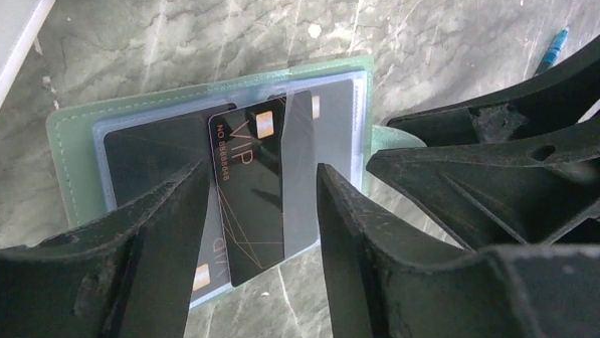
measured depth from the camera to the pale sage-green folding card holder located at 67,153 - 0.136 m
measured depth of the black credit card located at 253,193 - 0.184 m
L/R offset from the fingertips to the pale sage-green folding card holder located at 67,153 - left: 0.074 m
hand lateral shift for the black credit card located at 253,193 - left: 0.012 m
